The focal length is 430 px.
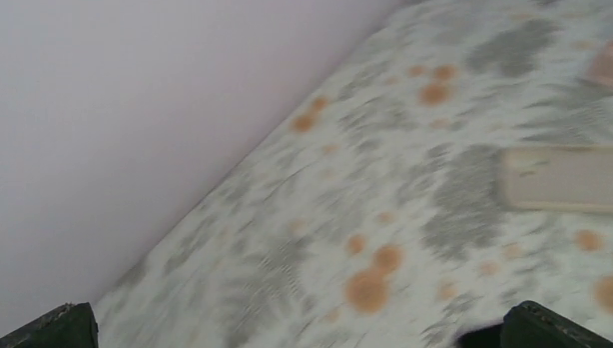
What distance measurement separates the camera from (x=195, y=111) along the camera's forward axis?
1.745 feet

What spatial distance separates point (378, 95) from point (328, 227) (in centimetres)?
21.1

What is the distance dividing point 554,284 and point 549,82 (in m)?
0.26

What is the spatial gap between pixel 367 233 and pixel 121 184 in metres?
0.29

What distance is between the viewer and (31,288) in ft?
1.59

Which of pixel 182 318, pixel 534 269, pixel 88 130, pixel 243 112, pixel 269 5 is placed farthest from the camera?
pixel 243 112

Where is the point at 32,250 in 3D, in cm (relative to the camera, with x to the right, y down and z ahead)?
(-30.4, 8.5, 46.4)

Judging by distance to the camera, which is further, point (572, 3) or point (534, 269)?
point (572, 3)

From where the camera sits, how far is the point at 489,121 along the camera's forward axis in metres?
0.52

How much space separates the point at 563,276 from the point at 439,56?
33.7 cm

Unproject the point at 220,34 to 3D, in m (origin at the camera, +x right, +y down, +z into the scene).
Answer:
(-0.103, -0.165, 0.508)

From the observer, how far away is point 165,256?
55.4 cm

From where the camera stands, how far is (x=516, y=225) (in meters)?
0.44

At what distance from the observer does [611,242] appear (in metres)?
0.41

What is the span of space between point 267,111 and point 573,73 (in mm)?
389

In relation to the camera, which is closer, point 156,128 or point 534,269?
point 534,269

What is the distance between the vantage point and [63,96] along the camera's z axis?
1.364ft

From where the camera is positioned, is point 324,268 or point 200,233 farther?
point 200,233

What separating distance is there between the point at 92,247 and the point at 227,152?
0.21 meters

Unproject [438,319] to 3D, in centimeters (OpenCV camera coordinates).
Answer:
(12.4, 13.7, 41.2)

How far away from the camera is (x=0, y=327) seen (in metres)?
0.48

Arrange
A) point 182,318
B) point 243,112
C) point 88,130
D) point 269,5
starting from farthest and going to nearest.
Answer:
point 243,112
point 269,5
point 182,318
point 88,130

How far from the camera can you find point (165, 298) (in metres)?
0.52
